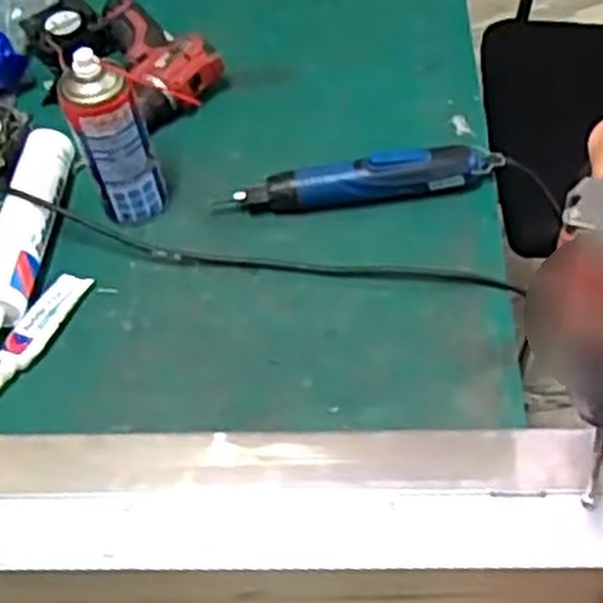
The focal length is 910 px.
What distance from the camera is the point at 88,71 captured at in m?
0.793

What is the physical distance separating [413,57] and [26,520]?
2.350 ft

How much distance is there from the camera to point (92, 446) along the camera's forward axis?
21.17 inches

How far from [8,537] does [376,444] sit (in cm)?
21.0

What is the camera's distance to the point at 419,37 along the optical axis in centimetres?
106.3

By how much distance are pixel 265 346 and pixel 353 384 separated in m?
0.092

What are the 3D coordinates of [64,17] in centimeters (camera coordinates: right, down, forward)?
(-27.2, -32.7, 105.8)

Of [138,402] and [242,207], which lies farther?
[242,207]

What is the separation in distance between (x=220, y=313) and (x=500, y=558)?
1.421 ft

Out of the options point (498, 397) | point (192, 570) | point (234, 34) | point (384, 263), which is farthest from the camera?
point (234, 34)

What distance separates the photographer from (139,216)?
0.915 m

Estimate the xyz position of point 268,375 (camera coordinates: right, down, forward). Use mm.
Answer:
(-28, 65, 803)

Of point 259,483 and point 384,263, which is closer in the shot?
point 259,483

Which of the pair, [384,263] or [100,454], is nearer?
[100,454]

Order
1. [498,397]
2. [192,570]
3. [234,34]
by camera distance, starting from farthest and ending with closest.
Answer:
[234,34]
[498,397]
[192,570]

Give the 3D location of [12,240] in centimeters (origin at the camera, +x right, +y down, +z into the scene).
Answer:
(-27.0, -5.7, 86.6)

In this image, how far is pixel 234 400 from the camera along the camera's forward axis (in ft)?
2.584

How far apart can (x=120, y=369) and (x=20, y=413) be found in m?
0.092

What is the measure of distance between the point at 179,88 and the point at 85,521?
582 millimetres

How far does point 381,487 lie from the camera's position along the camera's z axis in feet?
1.651

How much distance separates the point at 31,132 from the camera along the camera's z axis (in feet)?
3.077

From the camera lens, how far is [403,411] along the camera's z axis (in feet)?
2.493

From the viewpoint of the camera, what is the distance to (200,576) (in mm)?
497
